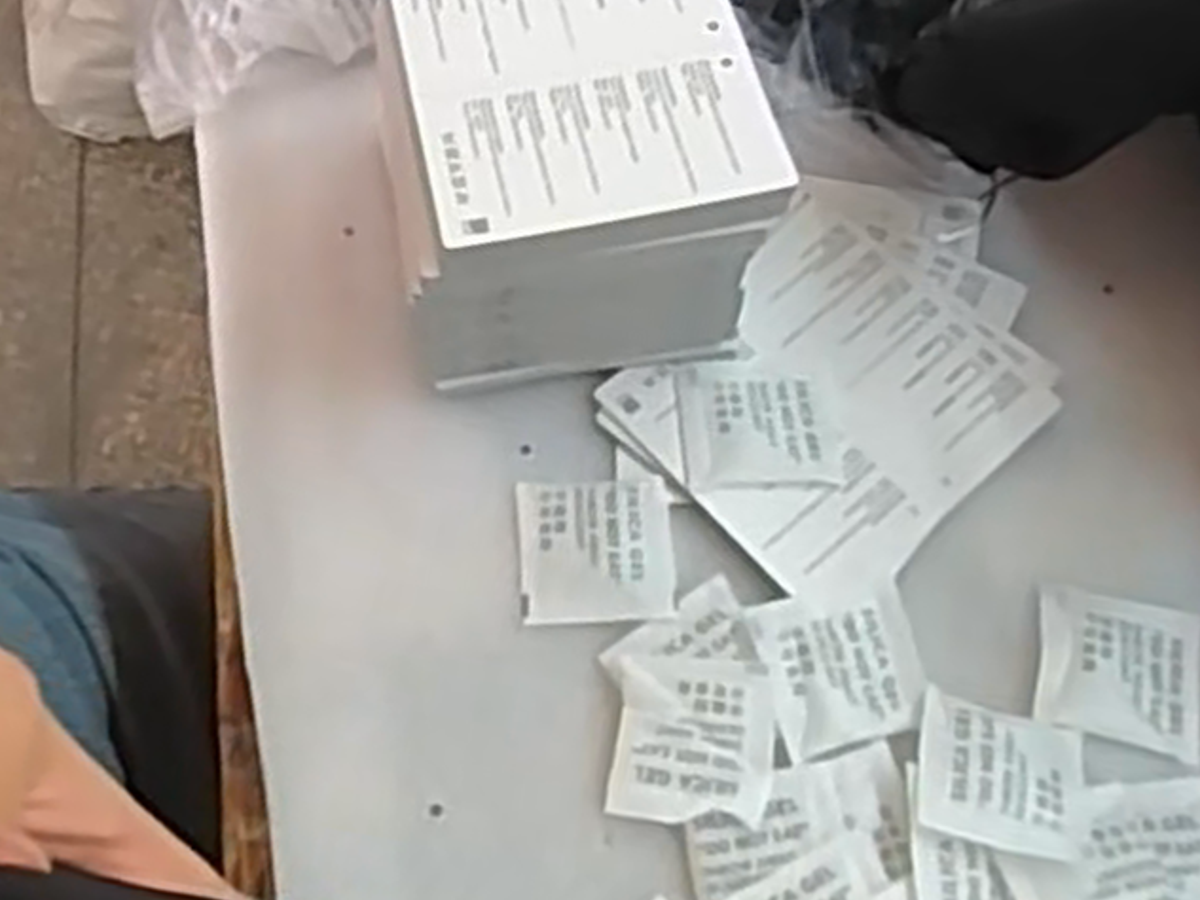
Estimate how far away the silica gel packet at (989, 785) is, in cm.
36.6
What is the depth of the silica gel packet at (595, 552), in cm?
40.2
